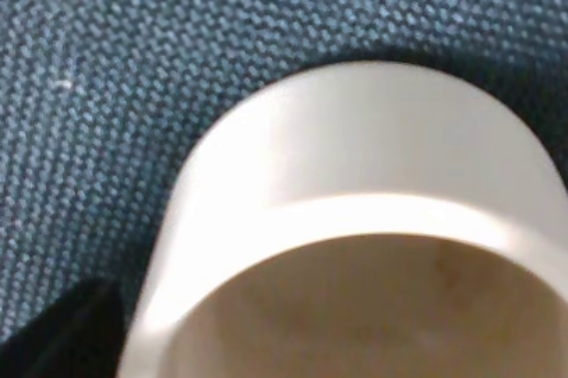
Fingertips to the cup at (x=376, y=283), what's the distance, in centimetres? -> From the fingertips, the distance to the cup at (x=376, y=283) comes to 0.8 cm.
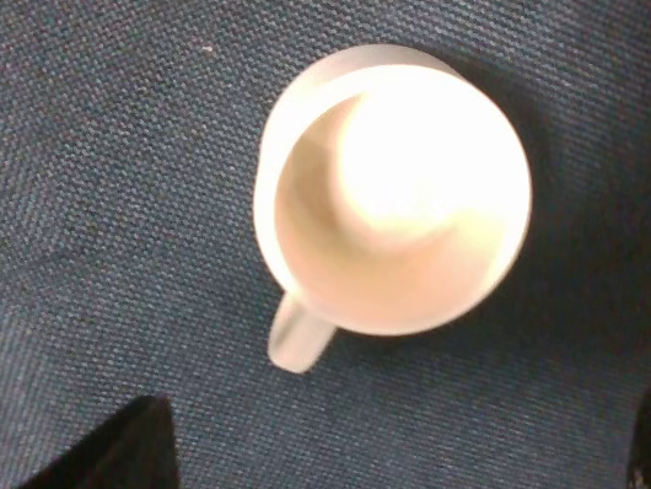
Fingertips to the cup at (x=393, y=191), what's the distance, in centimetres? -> From the fingertips, the distance to the cup at (x=393, y=191) comes to 7.1 cm.
